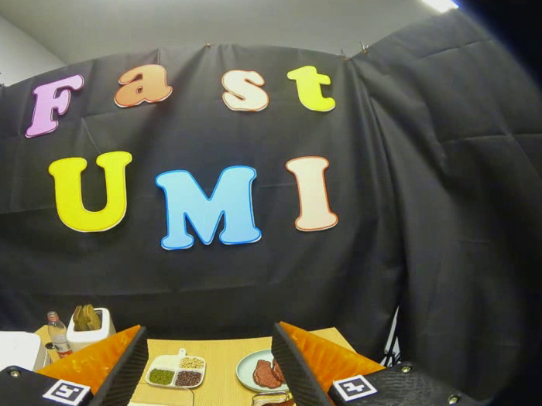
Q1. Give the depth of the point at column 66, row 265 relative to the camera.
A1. Depth: 63.5 centimeters.

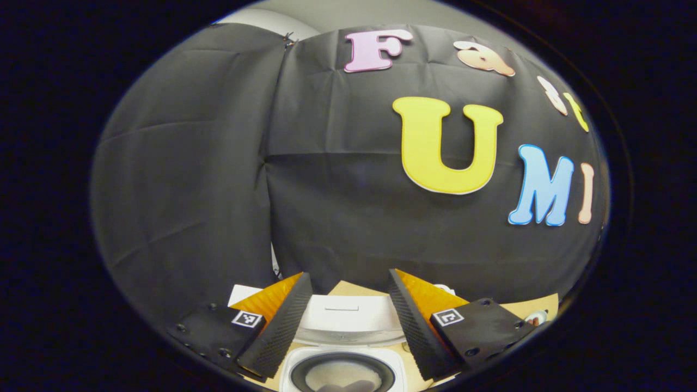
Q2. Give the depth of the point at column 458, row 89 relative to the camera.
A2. Depth: 38.3 centimeters.

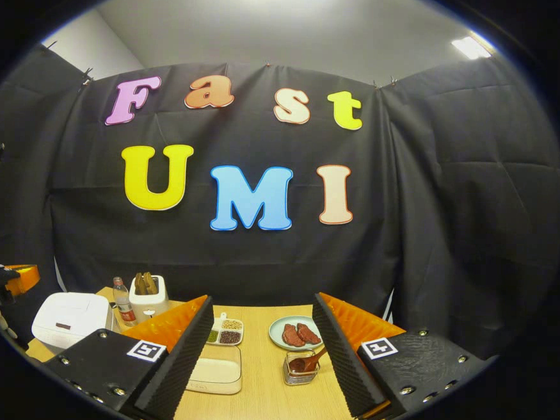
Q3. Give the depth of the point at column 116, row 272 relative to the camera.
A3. Depth: 68.0 centimeters.

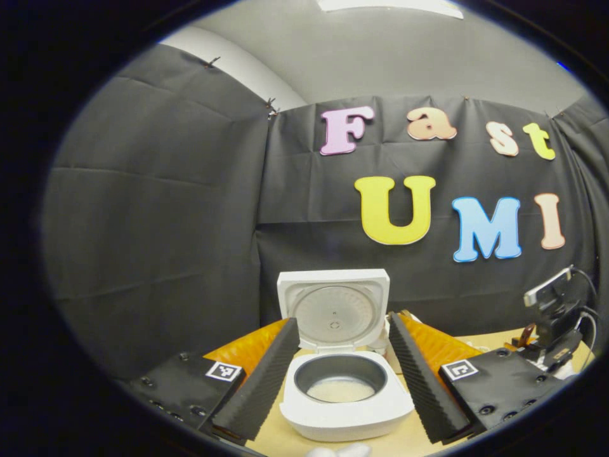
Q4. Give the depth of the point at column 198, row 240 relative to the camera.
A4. Depth: 76.9 centimeters.

